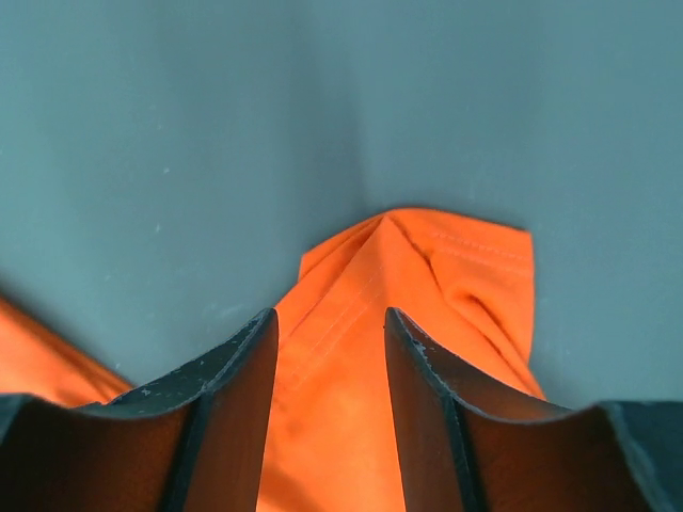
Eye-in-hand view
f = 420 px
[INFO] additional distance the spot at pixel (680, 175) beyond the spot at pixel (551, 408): 102 millimetres.
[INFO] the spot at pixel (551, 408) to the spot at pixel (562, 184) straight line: 134 millimetres.
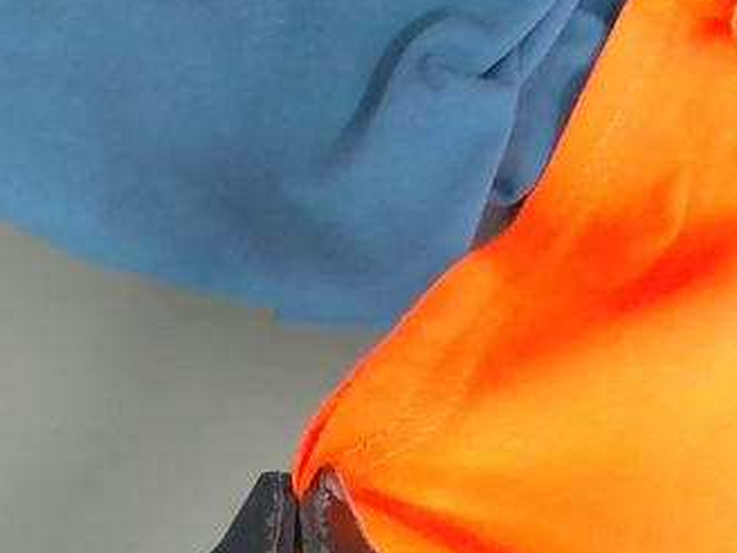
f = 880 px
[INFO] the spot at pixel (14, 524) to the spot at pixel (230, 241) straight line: 118 millimetres.
